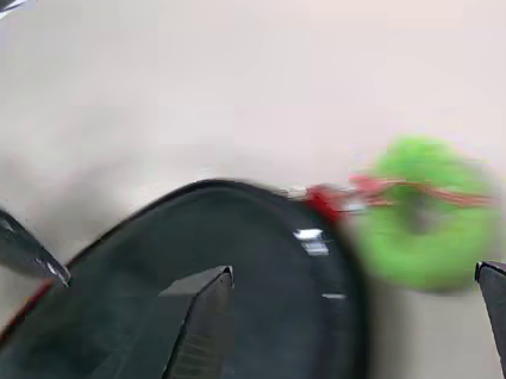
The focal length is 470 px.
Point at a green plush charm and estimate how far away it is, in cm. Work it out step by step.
Location: (436, 258)
Endpoints: (388, 205), (492, 231)
Apparent size = √((492 - 388)² + (231 - 205)²) = 107 px
Physical size ≈ 4.4 cm
Depth = focal length × physical size / apparent size = 470 × 4.4 / 107 = 19.3 cm
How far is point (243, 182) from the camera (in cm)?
24.8
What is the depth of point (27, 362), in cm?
23.6
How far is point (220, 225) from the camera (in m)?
0.24
